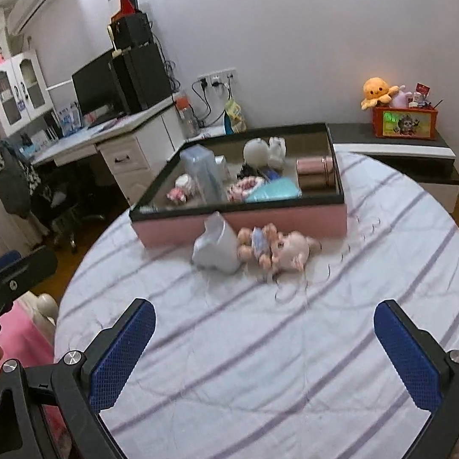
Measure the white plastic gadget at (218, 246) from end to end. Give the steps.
Real span ≈ 5.6 cm
Edges: (213, 269), (225, 220)
Span in pixels = √((225 - 213)² + (269 - 220)²) = 50 px
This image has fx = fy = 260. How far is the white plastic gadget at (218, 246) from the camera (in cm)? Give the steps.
Distance = focal length · real span / span in pixels = 260 · 5.6 / 50 = 29.1 cm
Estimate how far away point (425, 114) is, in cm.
99.4
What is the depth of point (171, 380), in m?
0.202
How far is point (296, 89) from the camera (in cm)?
130.4
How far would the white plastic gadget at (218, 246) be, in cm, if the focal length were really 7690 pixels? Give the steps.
Distance = focal length · real span / span in pixels = 7690 · 5.6 / 50 = 861.3 cm
